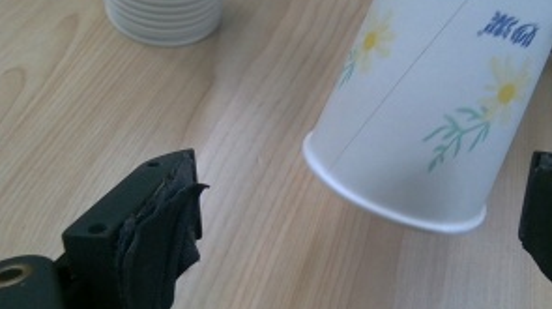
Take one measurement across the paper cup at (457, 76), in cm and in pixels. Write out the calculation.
Physical span ≈ 5.5 cm
Edges: (357, 36), (525, 104)
Apparent span = √((525 - 357)² + (104 - 36)²) = 181 px
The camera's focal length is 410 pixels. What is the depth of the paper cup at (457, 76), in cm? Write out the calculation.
Depth = focal length · physical span / apparent span = 410 · 5.5 / 181 = 12.5 cm
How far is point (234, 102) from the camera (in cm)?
24.5
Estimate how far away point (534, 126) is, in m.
0.299
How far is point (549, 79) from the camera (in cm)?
33.4
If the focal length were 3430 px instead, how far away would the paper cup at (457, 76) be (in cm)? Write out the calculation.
Depth = focal length · physical span / apparent span = 3430 · 5.5 / 181 = 104.2 cm
